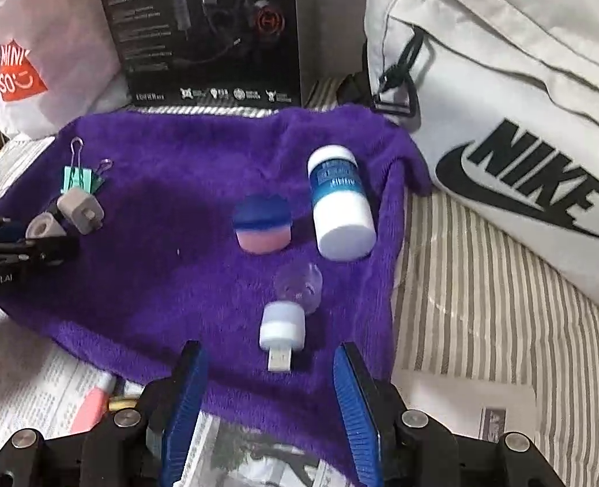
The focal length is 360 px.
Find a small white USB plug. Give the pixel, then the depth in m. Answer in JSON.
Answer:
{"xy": [281, 326], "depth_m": 0.173}

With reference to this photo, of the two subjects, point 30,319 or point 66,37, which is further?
point 66,37

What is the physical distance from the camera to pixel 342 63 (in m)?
0.382

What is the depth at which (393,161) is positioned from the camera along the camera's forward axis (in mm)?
234

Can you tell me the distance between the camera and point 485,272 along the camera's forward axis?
221 millimetres

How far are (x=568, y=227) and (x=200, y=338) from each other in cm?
23.9

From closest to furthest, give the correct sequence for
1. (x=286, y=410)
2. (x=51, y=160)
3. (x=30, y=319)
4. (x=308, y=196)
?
(x=286, y=410) < (x=30, y=319) < (x=308, y=196) < (x=51, y=160)

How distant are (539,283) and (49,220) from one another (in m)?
0.365

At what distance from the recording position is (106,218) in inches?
10.09

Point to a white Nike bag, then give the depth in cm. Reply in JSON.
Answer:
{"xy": [545, 121], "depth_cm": 16.4}

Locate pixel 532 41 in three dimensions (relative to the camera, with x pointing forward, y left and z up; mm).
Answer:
(167, -155, 133)

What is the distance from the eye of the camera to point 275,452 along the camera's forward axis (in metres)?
0.157

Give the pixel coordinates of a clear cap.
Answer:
(300, 285)

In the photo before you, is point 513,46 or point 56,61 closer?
point 513,46

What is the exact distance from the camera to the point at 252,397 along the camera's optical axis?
140mm

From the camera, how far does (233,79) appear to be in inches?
13.03

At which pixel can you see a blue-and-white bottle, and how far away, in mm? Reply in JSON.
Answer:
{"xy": [341, 203], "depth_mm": 207}

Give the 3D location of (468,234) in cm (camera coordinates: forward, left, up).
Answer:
(24.2, -12.5, 0.8)

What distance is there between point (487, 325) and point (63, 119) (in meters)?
0.474

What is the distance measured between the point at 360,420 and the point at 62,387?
195mm

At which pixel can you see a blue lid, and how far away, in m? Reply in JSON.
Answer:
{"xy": [263, 223], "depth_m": 0.205}

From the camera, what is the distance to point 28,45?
236 millimetres
